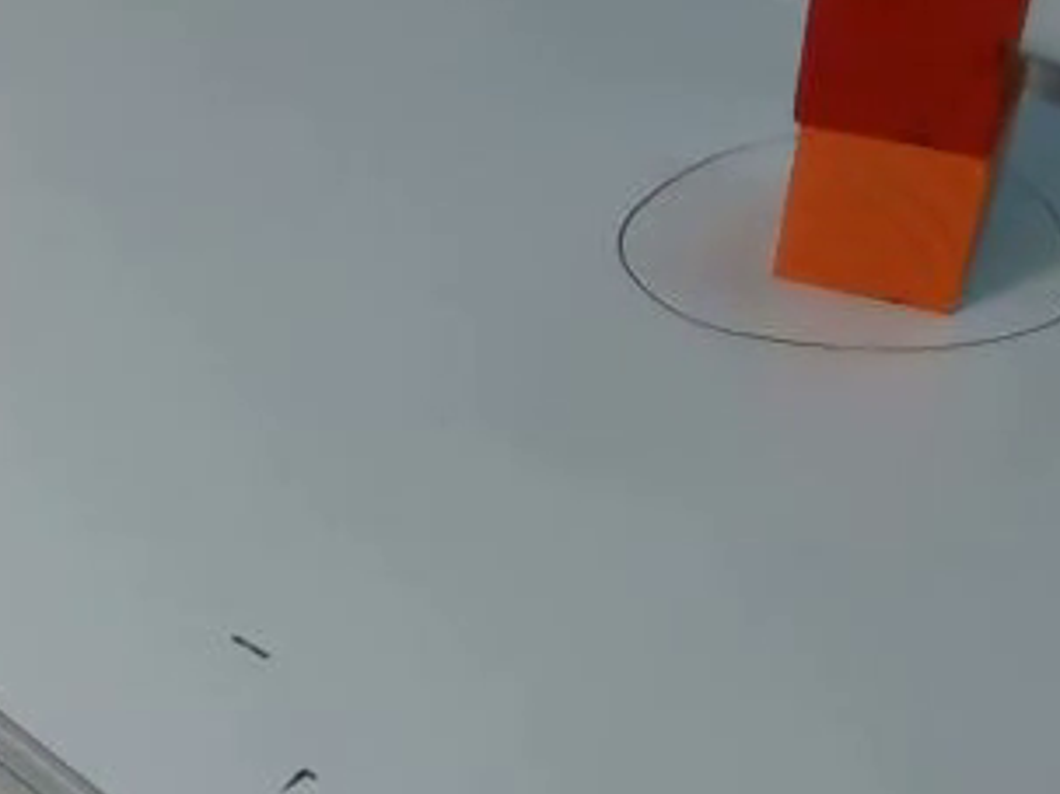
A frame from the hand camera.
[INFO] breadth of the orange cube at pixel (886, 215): 0.05 m
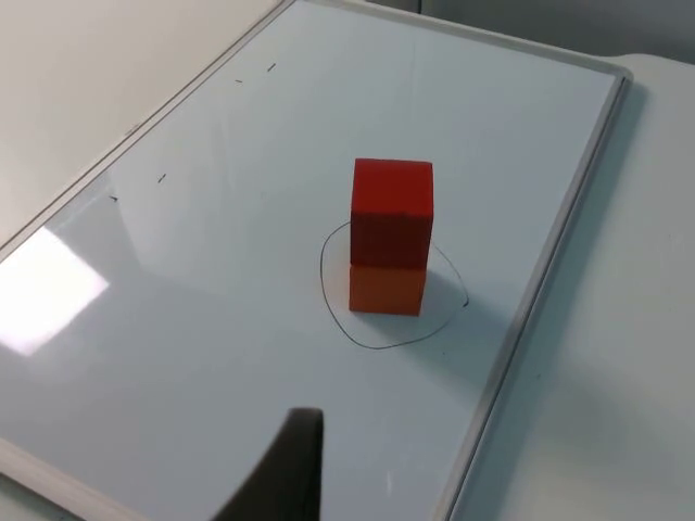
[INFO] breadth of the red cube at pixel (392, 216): 0.05 m
